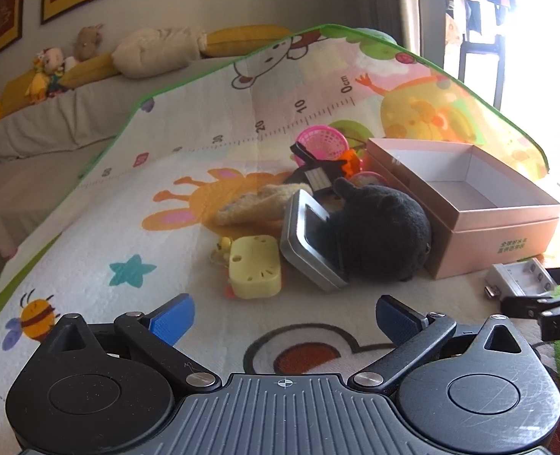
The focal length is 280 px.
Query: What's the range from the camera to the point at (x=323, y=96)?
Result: The camera is 21.0 in from the point at (x=323, y=96).
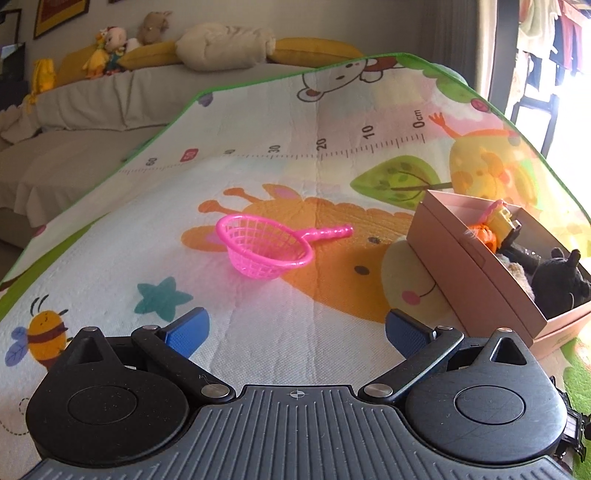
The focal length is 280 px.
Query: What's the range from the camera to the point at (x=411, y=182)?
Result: The camera is 17.5 in from the point at (x=411, y=182).
